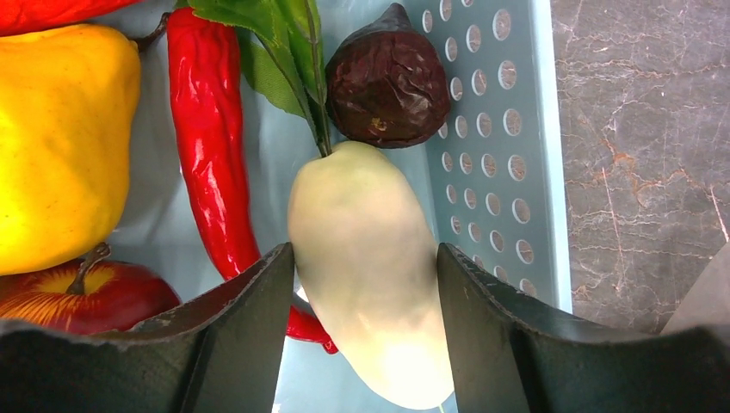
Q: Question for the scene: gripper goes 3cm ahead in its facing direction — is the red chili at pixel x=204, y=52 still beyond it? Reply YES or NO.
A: YES
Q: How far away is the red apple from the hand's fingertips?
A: about 9.2cm
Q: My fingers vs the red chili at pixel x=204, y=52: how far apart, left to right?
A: left by 5.7cm
